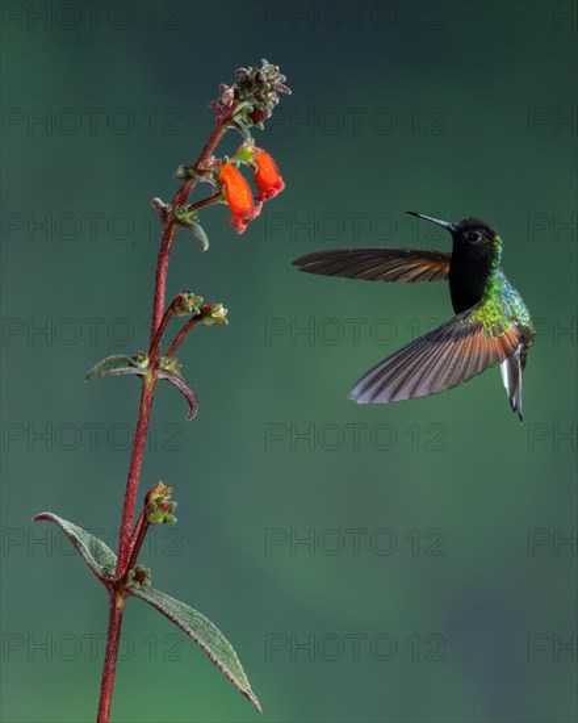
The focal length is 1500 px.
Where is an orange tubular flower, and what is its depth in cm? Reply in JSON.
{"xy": [238, 197], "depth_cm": 54.5}
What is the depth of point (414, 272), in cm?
76.0
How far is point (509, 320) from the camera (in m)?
0.71
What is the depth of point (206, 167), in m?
0.53
